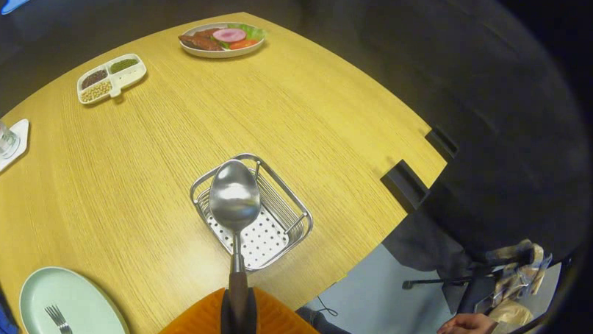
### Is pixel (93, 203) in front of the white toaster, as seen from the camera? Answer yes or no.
I don't see the white toaster anywhere in the frame.

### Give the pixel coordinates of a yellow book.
I can't see the yellow book here.

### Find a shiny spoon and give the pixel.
(234, 206)

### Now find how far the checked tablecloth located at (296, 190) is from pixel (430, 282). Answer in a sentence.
I can't tell, because I don't see any checked tablecloth.

